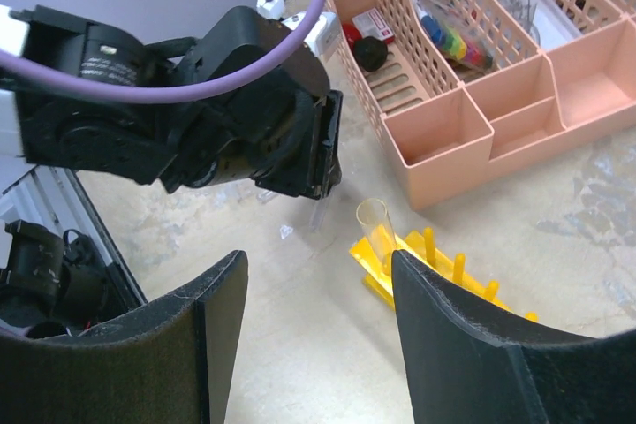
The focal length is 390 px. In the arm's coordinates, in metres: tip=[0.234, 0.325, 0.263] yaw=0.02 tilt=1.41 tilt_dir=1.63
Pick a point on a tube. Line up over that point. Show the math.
Tube: at (44, 75)
Going straight down, the gripper lands at: (392, 358)
Error right in the picture ≈ -0.116 m
Error up in the picture ≈ 0.082 m
Picture right, in the arm's axes = (cos(yaw), sin(yaw)) = (cos(0.02), sin(0.02)) = (1.000, 0.020)
Picture up, in the arm's axes = (-sin(yaw), cos(yaw)) = (-0.020, 1.000)
Move = error right × picture right + error up × picture up = -0.116 × (1.000, 0.020) + 0.082 × (-0.020, 1.000) = (-0.118, 0.080) m
Goal = tip + move = (0.234, 0.325) + (-0.118, 0.080) = (0.116, 0.405) m
Length of the move = √((-0.118)² + 0.080²) = 0.143 m
Already lined up (within 0.02 m)? 0.143 ≥ 0.02, so no
